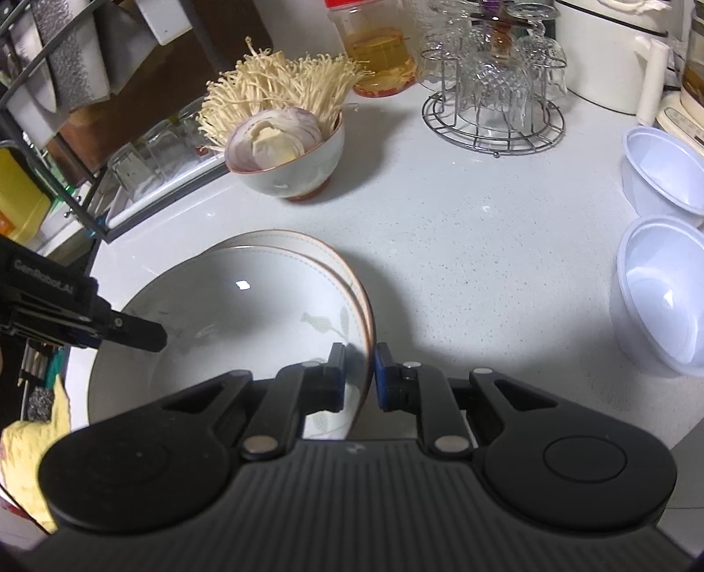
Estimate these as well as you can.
What's the depth to the spot at <296, 317> in inches?
roughly 7.6 in
How far is the white counter at <462, 247> from me, looking through this camera in inches?
roughly 9.4 in
Given the cut onion at <273, 137> and the spot at <409, 527>, return the one closer to the camera.
the spot at <409, 527>
I want to know how far the ceramic bowl at <298, 175> is from the camera. Measure in inches.
roughly 10.1 in
How far away from the viewer does the spot at <427, 405> sit in inches?
roughly 2.8 in
Need depth of the spot at <492, 259> from the camera. Measure in inches.
roughly 8.9 in
